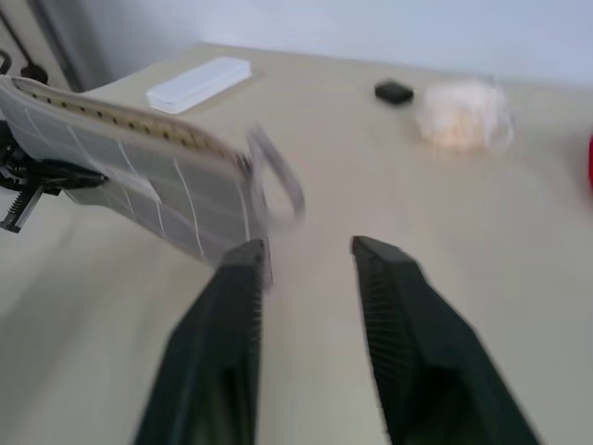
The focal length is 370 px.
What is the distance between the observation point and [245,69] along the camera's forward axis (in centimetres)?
68.4

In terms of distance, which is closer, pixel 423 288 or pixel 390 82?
pixel 423 288

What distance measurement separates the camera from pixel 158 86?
0.63 metres

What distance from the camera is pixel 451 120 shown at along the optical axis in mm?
407

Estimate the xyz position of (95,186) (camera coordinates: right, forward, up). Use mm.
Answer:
(-145, 269, 27)

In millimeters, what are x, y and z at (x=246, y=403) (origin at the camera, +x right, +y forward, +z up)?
(-8, 64, -32)

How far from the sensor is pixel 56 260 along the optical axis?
1.207ft

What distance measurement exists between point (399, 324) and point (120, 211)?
0.868 ft

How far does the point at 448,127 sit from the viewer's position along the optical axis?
1.344 feet

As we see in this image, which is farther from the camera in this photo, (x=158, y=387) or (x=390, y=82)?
(x=390, y=82)

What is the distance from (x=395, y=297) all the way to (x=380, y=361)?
0.054 ft

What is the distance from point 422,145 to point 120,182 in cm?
34.3

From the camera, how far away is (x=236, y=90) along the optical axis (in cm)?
67.4

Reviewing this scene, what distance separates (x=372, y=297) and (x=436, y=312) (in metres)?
0.02

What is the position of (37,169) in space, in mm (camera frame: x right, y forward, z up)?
(-192, 274, 40)

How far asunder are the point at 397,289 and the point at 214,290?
35 mm

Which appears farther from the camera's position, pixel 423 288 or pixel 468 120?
pixel 468 120

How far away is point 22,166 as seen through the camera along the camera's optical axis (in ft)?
0.90

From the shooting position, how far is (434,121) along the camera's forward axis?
1.341 feet

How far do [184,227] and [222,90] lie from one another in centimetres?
50.1

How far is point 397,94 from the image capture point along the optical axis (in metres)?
0.52
